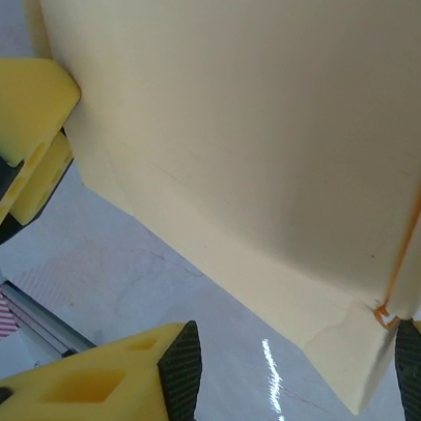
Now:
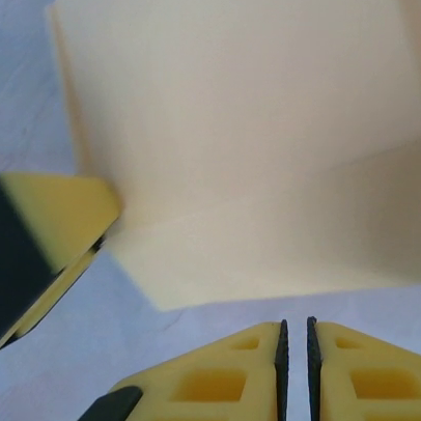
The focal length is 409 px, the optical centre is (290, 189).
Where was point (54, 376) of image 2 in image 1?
[73, 232]
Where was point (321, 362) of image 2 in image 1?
on the gripper
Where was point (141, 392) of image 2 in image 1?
on the gripper
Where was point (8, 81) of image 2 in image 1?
out of view
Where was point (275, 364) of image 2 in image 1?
on the gripper
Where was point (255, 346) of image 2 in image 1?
on the gripper
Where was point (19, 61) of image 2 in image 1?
out of view
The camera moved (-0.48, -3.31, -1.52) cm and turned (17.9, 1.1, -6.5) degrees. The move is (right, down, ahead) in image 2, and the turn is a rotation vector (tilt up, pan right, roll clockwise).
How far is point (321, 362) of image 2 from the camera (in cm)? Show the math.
Same point in image 1: it moves with the camera, so can't triangulate
Estimated depth ~ 7.0 cm
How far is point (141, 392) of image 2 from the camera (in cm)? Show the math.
Same point in image 1: it moves with the camera, so can't triangulate
Estimated depth ~ 6.1 cm
